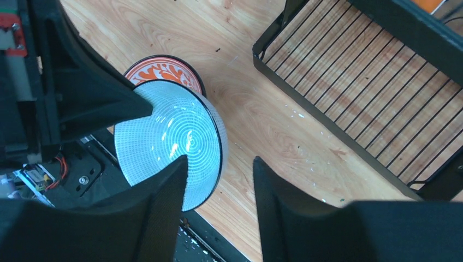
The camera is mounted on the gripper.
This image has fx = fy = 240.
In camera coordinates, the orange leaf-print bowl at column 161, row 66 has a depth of 0.31m.
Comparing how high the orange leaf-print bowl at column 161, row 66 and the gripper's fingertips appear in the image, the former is higher.
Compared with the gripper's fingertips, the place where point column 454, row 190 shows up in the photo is lower.
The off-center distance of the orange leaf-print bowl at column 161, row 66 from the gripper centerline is 0.09m to the left.
